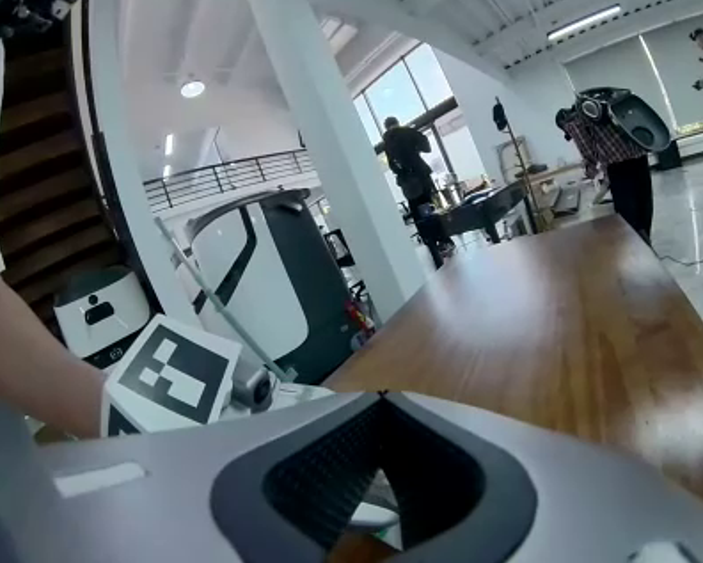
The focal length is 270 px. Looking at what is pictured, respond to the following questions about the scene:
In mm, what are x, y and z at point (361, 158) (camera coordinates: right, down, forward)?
(38, -563, 1159)

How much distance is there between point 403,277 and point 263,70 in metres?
6.595

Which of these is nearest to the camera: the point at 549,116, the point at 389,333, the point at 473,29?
the point at 389,333

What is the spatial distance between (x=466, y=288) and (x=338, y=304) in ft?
3.103

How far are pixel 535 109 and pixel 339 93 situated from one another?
5031 mm

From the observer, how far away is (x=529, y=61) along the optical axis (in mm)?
3414

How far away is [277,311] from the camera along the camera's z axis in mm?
1351

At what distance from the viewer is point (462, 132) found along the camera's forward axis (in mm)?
5417

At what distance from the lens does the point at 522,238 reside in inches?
30.99

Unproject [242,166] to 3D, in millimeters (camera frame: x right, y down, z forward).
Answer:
(-2903, -2960, 6482)

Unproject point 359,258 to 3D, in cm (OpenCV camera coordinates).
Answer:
(3.9, -11.4, 132.4)

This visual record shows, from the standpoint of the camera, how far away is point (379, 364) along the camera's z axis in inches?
19.85

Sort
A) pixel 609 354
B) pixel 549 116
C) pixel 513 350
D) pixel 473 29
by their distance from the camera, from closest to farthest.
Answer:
pixel 609 354
pixel 513 350
pixel 473 29
pixel 549 116

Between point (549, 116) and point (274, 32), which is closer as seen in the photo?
point (274, 32)

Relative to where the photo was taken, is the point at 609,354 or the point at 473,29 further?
the point at 473,29

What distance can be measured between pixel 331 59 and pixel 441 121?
5.794 m

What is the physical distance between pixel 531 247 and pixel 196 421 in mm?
839

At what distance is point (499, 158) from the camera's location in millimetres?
4857

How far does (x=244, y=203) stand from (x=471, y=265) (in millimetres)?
1117

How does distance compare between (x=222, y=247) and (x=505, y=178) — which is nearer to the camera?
(x=222, y=247)

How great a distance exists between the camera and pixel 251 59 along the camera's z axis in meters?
4.531

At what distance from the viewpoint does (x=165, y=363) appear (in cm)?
13.9

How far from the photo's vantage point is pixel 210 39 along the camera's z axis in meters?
3.552
